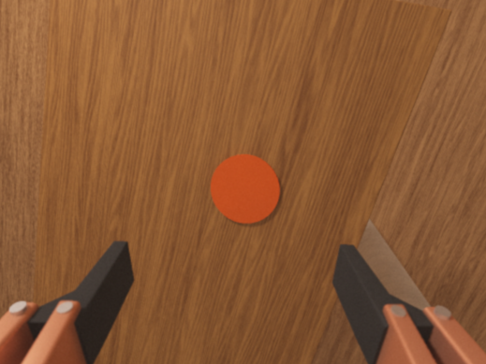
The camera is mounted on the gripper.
Has the point at 189,300 got more than 92 cm of space between it and the camera?
no

Estimate, in the real 3D scene, the distance from the point at 174,105 to the coaster seen at 244,188. Use a full sentence.
A string stretched from the point at 174,105 to the coaster seen at 244,188 would measure 15.4 cm.

What's the distance to the coaster seen at 244,188 from the camera position? Use a full sentence.
Measured from the camera, the coaster seen at 244,188 is 39.3 cm away.

